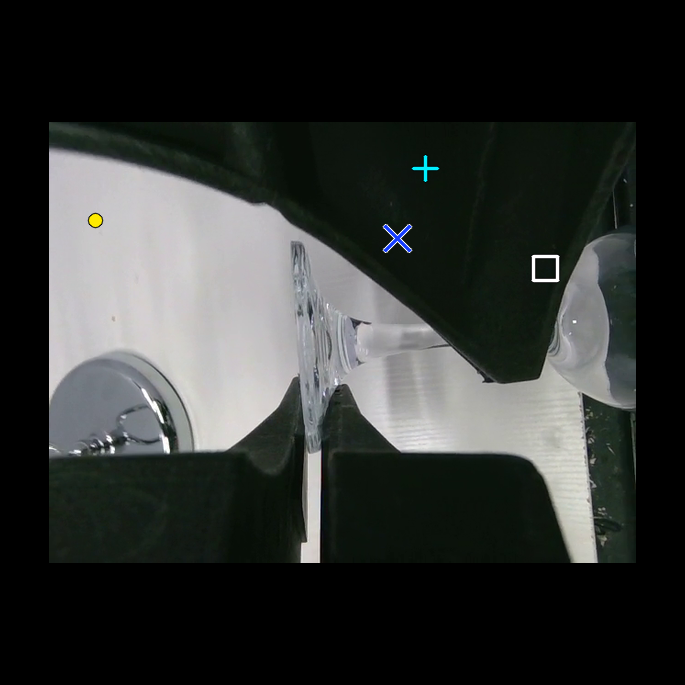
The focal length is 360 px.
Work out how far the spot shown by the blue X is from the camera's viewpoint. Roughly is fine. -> It's 69 mm away.
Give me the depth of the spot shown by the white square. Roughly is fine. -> Maybe 78 mm.
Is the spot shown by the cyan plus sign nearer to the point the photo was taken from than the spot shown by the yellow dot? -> yes
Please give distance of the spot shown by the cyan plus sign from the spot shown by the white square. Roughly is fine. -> About 36 mm apart.
